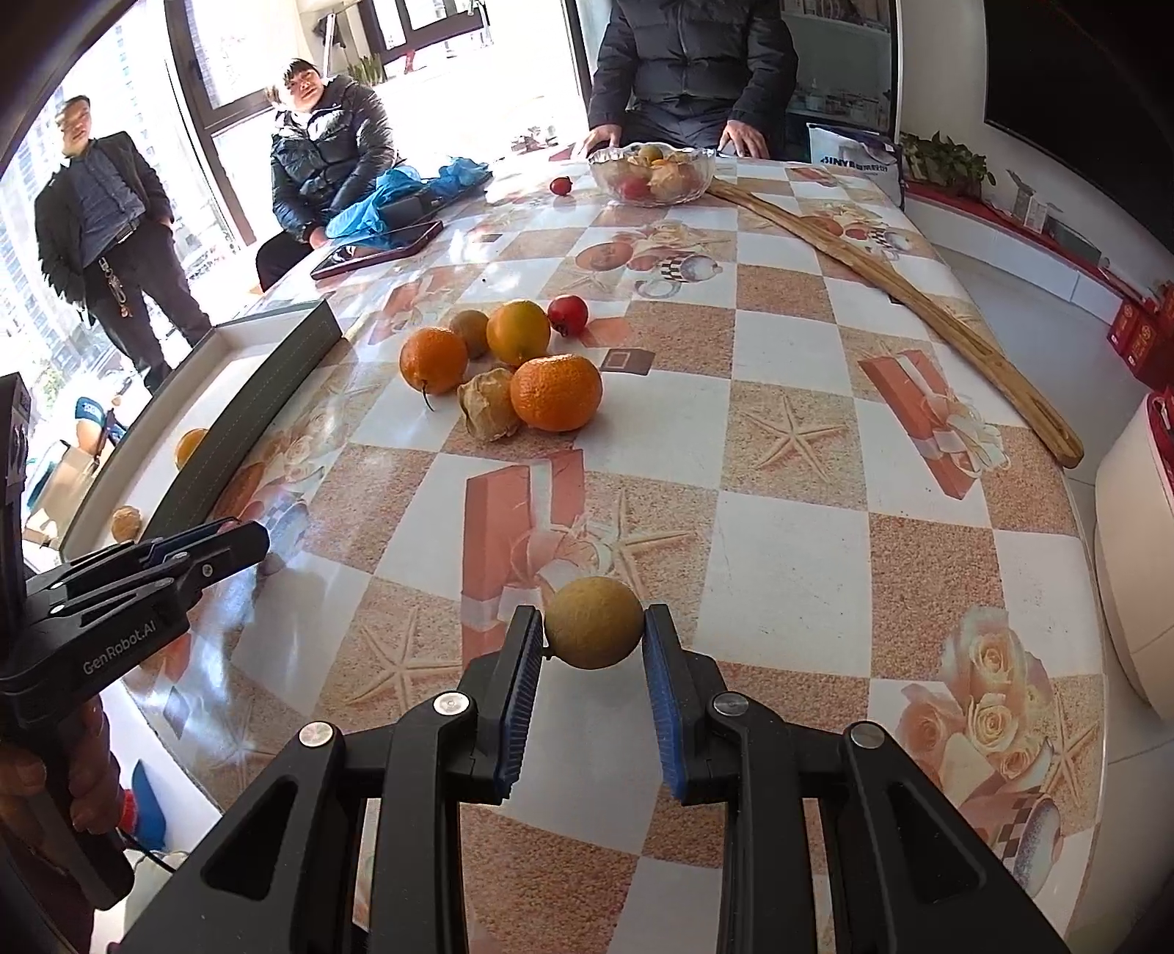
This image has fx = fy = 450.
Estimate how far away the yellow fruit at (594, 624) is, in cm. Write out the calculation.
Actual size ≈ 2.4 cm
Opposite edges: (594, 577), (594, 669)
Size in pixels = 669 − 577 = 92 px
Distance = focal length × actual size / size in pixels = 450 × 2.4 / 92 = 11.7 cm
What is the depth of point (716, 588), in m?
0.15
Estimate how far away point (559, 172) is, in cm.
48.3
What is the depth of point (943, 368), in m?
0.19
